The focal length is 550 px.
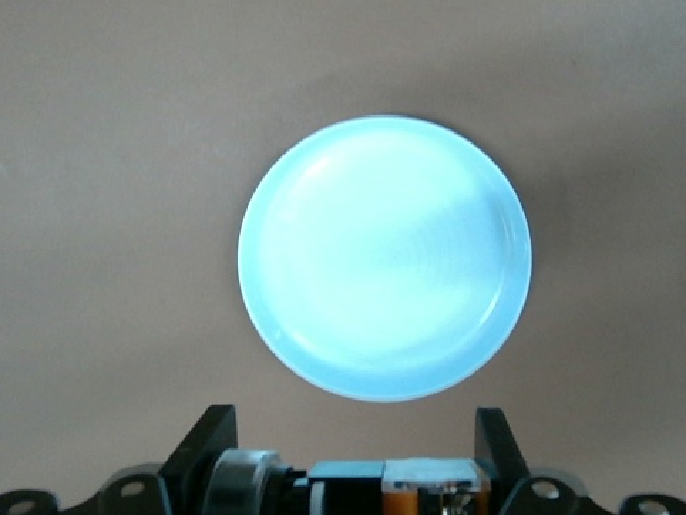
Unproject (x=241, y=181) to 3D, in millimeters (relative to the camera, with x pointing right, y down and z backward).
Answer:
(-65, -49, -359)

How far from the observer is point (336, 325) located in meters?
0.373

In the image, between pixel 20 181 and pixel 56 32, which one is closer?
pixel 56 32

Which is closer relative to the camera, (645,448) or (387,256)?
(387,256)

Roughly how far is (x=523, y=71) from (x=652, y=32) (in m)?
0.083

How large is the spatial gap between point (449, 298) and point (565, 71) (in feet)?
0.530

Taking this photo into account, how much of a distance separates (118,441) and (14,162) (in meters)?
0.204

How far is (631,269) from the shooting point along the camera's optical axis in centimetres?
35.7

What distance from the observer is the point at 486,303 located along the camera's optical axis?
360 millimetres

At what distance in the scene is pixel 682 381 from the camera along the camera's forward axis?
0.374 m

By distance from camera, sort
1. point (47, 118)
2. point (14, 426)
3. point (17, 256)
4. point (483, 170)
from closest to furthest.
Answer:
point (483, 170) → point (47, 118) → point (17, 256) → point (14, 426)

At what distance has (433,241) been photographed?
354 mm

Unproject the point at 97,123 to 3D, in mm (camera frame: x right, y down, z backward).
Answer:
(-153, -85, -356)

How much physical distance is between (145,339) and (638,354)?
342 millimetres

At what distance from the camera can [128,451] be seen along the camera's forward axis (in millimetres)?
414

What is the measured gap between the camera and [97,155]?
36.1cm

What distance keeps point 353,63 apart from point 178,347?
224 mm

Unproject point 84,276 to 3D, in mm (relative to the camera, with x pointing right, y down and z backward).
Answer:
(-171, 12, -382)

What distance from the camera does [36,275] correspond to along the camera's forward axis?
0.384m

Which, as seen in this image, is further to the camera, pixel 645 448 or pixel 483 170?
pixel 645 448

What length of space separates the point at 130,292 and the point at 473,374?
0.241m

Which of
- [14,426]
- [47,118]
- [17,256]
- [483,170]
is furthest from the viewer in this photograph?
[14,426]

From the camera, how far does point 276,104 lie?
34.5cm
